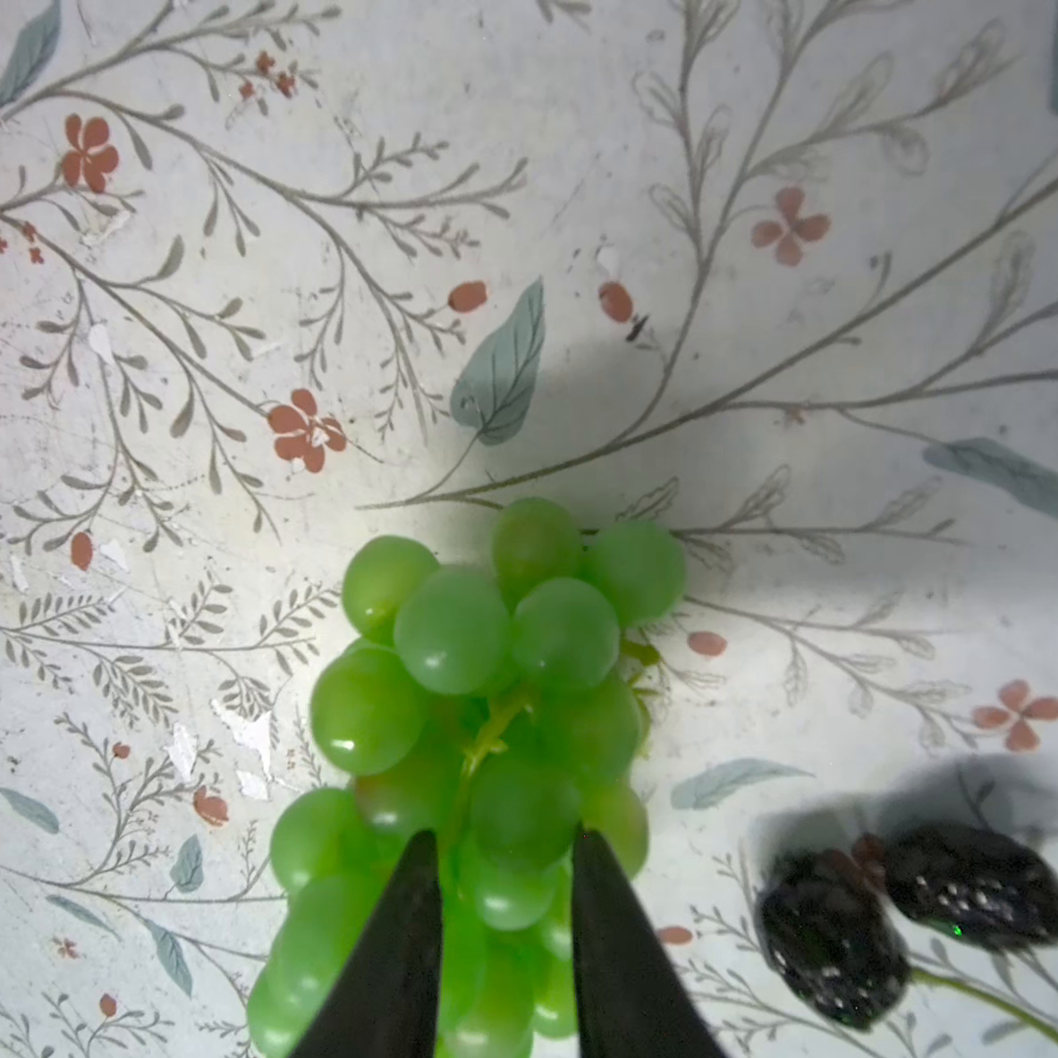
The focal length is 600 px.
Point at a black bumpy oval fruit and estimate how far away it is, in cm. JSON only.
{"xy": [973, 884], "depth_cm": 11.4}
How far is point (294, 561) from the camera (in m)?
0.15
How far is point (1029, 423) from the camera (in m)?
0.11
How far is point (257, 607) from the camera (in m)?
0.16
